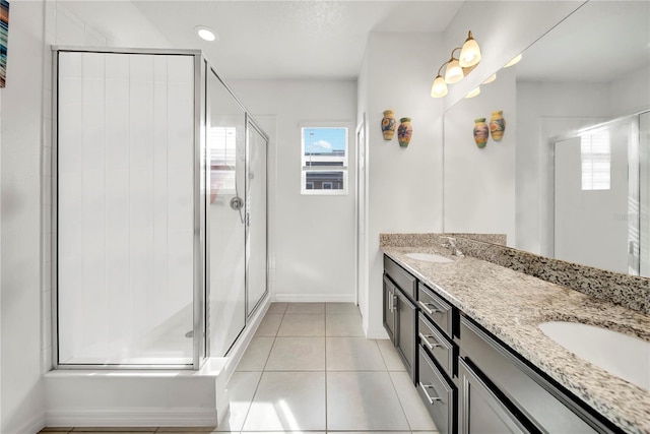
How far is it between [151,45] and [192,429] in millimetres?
2907

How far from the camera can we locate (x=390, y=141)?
7.81 feet

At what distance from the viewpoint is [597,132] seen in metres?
1.03

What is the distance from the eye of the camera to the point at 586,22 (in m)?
1.12

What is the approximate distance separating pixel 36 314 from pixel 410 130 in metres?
2.74

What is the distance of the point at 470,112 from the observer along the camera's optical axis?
1986 mm

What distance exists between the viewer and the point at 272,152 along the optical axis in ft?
10.5

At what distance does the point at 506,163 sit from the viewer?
1607mm

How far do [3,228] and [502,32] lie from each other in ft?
9.52

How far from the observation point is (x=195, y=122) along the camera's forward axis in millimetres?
1431

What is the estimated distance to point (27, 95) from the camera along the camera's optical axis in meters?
1.32

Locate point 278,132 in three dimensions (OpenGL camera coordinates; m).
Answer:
(-0.56, 1.02, -3.21)

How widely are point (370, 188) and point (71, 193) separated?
2.02m

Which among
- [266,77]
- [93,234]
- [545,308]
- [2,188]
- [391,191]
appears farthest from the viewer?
[266,77]

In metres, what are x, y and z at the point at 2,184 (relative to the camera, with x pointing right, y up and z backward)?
(-1.48, 0.15, -1.22)

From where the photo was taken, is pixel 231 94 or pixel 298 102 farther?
pixel 298 102

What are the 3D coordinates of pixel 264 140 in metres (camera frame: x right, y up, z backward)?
(-0.68, 0.86, -3.00)

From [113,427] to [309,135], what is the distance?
2985 mm

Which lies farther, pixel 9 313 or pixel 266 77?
pixel 266 77

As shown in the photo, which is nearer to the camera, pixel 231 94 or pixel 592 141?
pixel 592 141

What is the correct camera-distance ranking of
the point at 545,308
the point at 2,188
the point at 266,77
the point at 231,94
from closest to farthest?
the point at 545,308, the point at 2,188, the point at 231,94, the point at 266,77

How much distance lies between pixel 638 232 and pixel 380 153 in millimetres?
1704

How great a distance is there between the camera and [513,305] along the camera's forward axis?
0.95 meters
